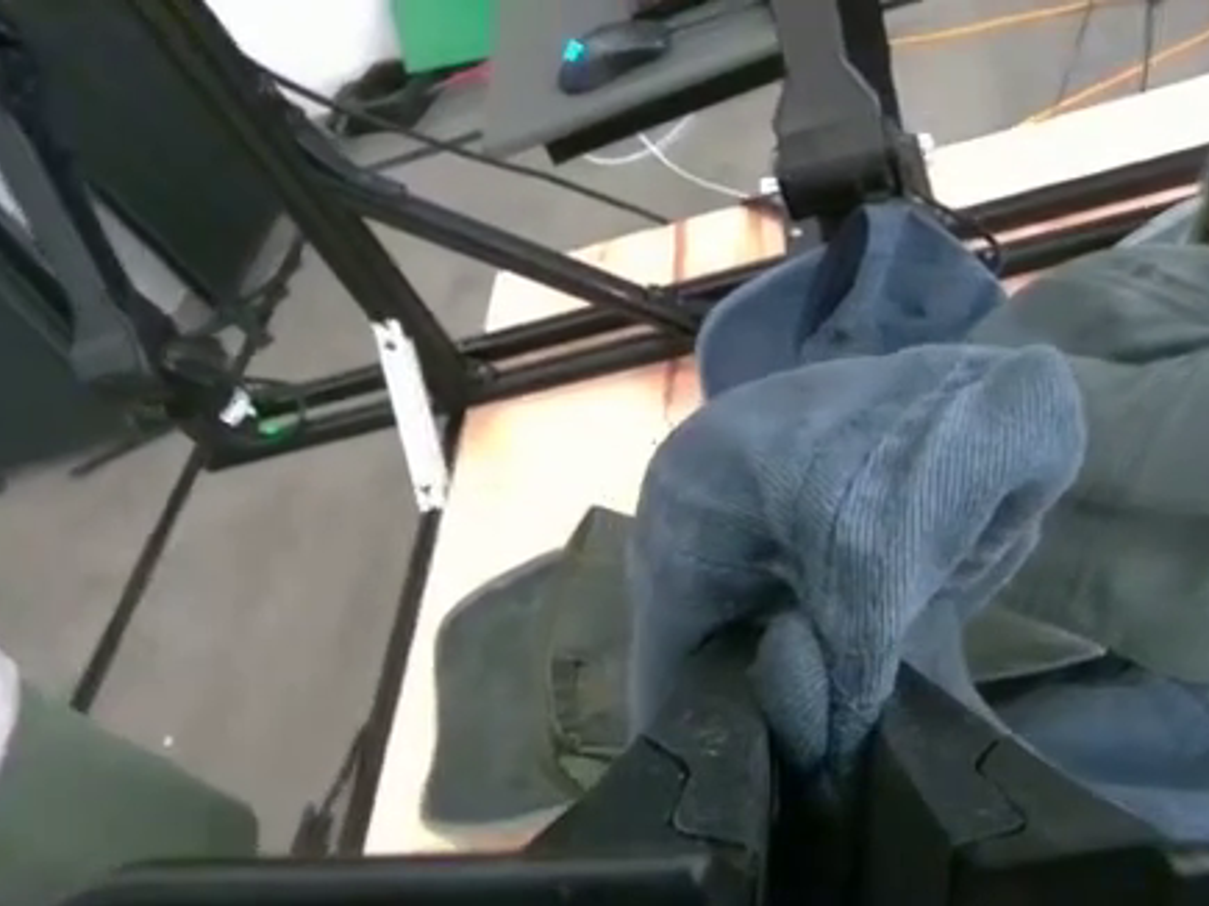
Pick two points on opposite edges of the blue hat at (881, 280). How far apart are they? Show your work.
True size: about 19.8 cm
Opposite edges: (704, 320), (978, 259)
Apparent size = sqrt((978 - 704)^2 + (320 - 259)^2) = 281 px
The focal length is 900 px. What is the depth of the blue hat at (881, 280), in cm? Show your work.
Distance = focal length * true size / apparent size = 900 * 19.8 / 281 = 63.4 cm
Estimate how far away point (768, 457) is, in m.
0.10
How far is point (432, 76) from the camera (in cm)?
342.4
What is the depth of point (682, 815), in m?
0.06
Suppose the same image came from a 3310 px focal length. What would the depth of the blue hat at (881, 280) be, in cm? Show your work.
Distance = focal length * true size / apparent size = 3310 * 19.8 / 281 = 233.2 cm
